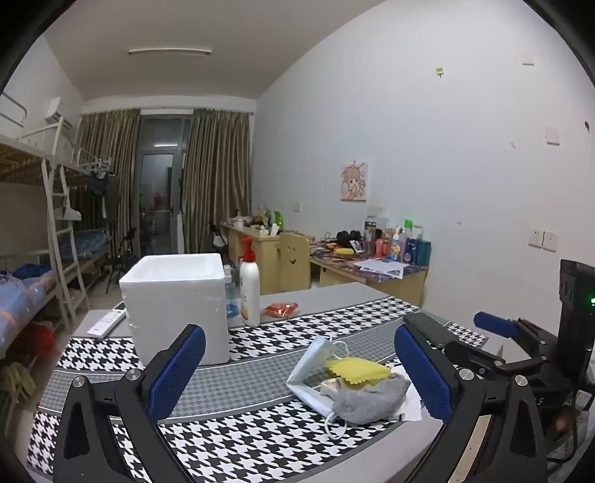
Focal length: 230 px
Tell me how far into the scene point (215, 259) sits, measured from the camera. About 17.2 in.
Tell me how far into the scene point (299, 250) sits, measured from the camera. About 53.3 in.
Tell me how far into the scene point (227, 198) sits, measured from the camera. About 146.9 in.
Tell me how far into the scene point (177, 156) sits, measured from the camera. About 128.6 in.
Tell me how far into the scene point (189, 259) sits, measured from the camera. About 17.7 in.
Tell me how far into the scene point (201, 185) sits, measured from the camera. About 135.3 in.
